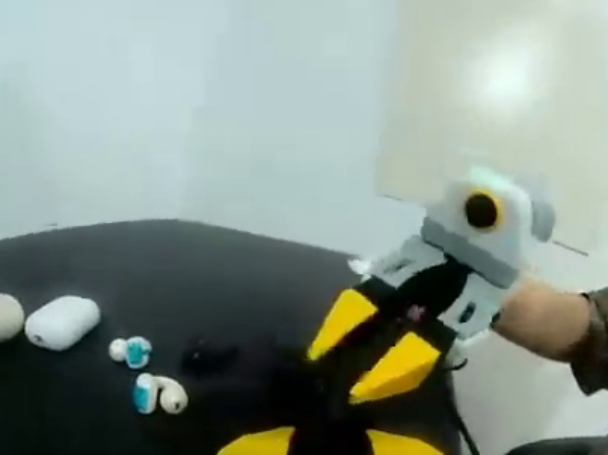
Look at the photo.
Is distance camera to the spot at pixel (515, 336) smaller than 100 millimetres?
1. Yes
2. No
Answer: 2.
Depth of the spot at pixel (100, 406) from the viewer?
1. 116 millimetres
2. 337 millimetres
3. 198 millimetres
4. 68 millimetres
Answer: 1.
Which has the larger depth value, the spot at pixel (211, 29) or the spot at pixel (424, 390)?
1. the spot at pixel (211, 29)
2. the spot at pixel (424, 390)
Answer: 1.
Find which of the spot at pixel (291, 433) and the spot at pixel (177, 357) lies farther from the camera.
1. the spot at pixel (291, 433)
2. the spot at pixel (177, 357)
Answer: 2.
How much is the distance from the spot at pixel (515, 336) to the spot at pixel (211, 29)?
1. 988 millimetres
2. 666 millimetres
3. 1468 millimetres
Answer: 1.
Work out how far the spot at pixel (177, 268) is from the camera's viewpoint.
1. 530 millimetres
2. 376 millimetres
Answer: 2.
